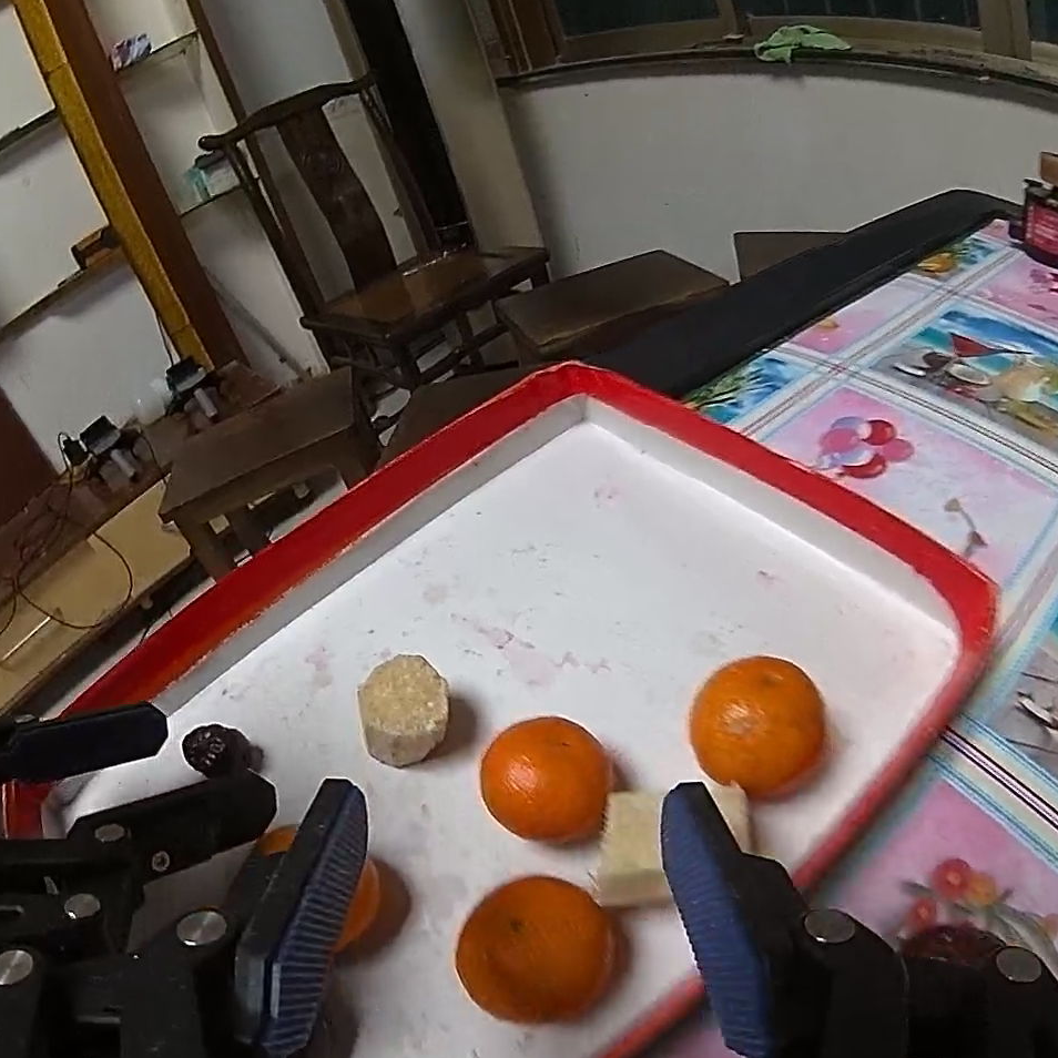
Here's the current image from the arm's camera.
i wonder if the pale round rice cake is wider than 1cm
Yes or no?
Yes.
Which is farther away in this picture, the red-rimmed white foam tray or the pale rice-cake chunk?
My answer is the red-rimmed white foam tray.
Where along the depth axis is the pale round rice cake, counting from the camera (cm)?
I'd say 19.3cm.
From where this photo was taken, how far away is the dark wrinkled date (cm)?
20.7cm.
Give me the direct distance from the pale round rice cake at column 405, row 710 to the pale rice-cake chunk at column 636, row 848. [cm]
I'd say 7.9cm.
